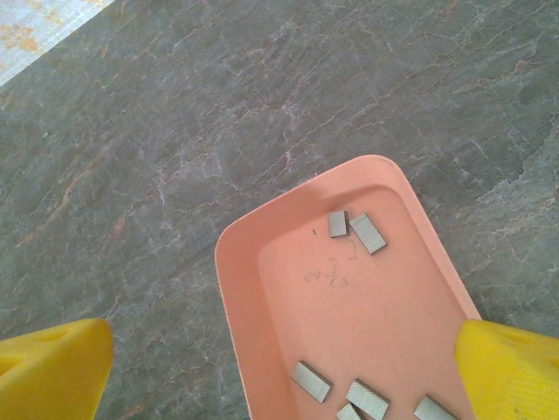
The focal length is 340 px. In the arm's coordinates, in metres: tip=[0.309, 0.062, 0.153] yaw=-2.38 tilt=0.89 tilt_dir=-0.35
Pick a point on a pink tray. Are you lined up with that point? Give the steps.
Pink tray: pixel (377, 318)
Spot straight below the gripper: (389, 326)
Error right in the image ≈ -0.007 m
Error up in the image ≈ 0.005 m
Image right, in the arm's axes = (cos(yaw), sin(yaw)) = (cos(-2.38), sin(-2.38)) = (-0.724, -0.690)
Image up, in the arm's axes = (-sin(yaw), cos(yaw)) = (0.690, -0.724)
Move = error right × image right + error up × image up = -0.007 × (-0.724, -0.690) + 0.005 × (0.690, -0.724) = (0.009, 0.001) m
Goal = tip + move = (0.309, 0.062) + (0.009, 0.001) = (0.318, 0.063) m
Distance to move = √(0.009² + 0.001²) = 0.009 m
Lined up (within 0.02 m)? 0.009 < 0.02, so yes
